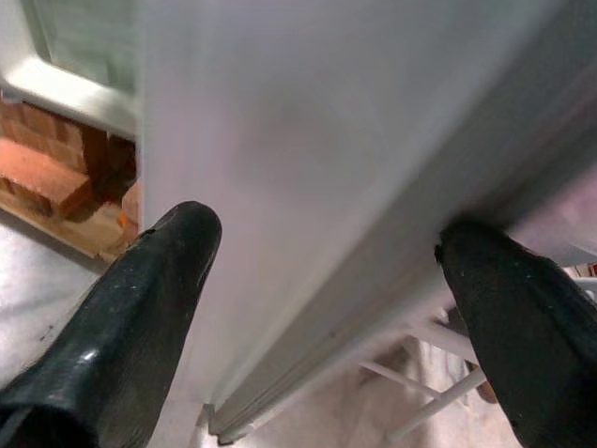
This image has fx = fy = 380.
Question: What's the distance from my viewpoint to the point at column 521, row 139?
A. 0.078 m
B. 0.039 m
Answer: A

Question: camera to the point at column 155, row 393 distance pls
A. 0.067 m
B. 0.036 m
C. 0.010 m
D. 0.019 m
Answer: A

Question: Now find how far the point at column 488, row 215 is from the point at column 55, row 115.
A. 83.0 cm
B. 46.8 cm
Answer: A

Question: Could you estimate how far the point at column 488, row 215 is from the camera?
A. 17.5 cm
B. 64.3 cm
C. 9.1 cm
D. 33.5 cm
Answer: C

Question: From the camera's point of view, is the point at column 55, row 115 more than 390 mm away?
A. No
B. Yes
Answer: B

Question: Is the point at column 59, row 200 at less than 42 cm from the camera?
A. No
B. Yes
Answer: A

